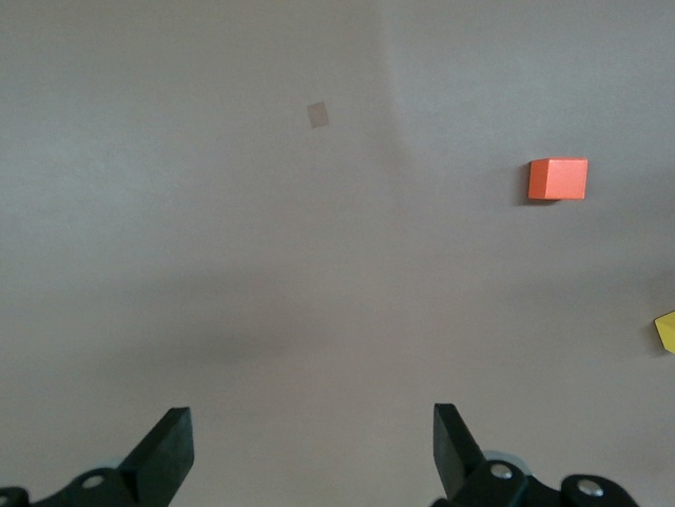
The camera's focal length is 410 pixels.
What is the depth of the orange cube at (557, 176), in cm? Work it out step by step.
True size ≈ 5.0 cm
Edges: (557, 157), (557, 199)
Size in pixels = 199 - 157 = 42 px
Depth = focal length × true size / size in pixels = 410 × 5.0 / 42 = 48.8 cm
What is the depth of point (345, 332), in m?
0.577
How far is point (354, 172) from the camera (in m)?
0.540
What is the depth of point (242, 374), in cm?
58.8
